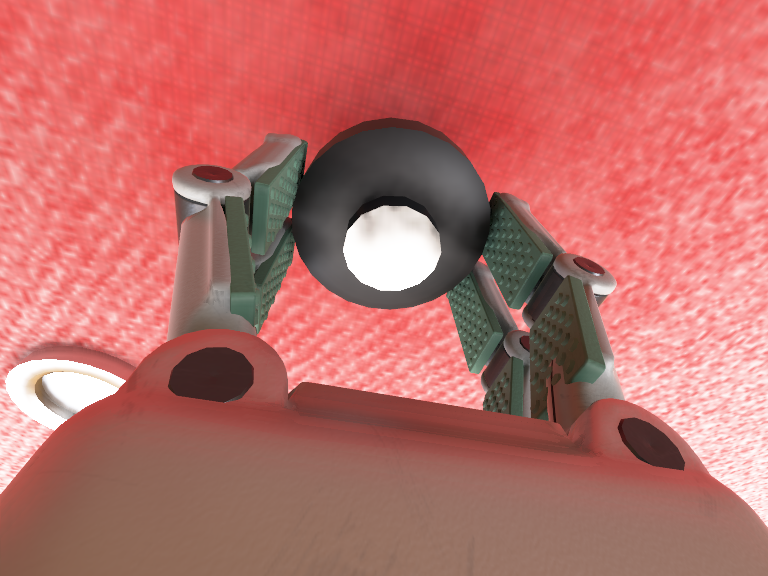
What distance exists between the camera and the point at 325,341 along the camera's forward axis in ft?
0.83

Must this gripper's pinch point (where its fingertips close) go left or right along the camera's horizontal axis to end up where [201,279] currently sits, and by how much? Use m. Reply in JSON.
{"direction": "left", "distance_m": 0.030}

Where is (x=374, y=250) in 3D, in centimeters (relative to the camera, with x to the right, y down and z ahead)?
(-0.3, -1.2, 11.4)

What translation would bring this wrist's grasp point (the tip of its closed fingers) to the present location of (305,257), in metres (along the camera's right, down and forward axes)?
(-0.030, 0.004, 0.000)

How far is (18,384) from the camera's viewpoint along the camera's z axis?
0.841 ft

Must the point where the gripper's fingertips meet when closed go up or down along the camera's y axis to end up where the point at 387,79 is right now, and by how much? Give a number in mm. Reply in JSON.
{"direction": "up", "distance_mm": 78}

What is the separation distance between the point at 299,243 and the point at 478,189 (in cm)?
6.4

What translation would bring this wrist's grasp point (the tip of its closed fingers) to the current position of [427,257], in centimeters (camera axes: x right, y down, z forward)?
(1.3, 0.5, -1.2)

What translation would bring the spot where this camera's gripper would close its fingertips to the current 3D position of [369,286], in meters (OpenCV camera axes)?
(-0.007, 0.015, 0.004)

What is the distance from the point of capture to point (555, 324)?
0.268 feet

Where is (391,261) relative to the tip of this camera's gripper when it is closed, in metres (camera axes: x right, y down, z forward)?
(0.001, 0.007, -0.012)

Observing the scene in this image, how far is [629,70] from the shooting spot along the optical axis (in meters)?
0.16

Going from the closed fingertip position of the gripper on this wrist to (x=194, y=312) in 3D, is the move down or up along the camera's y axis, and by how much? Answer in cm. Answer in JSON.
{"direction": "down", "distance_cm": 1.9}

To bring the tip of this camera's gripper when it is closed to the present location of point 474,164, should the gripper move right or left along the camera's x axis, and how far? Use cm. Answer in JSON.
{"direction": "right", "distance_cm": 4.5}

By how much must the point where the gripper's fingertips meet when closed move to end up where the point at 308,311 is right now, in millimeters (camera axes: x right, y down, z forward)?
(-52, 31, 107)

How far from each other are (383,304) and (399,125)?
0.06 metres

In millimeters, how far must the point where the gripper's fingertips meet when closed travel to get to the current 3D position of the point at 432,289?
24

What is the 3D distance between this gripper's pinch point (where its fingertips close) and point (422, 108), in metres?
0.08

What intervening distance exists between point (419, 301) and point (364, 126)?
6.6 centimetres

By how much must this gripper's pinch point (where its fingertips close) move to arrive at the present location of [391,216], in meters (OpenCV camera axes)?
(0.001, -0.007, -0.021)
